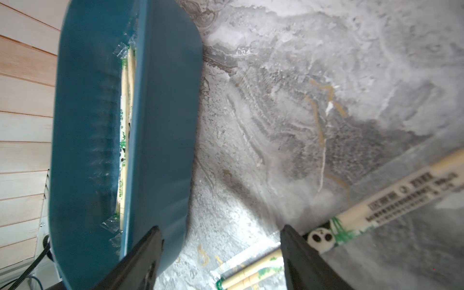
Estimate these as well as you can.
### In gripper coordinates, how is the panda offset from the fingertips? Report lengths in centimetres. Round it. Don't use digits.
right by six centimetres, then down by zero centimetres, then back by zero centimetres

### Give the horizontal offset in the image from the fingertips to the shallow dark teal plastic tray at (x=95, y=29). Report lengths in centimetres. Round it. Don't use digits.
left by fourteen centimetres

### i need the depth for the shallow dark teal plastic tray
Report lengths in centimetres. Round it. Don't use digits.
eighteen centimetres

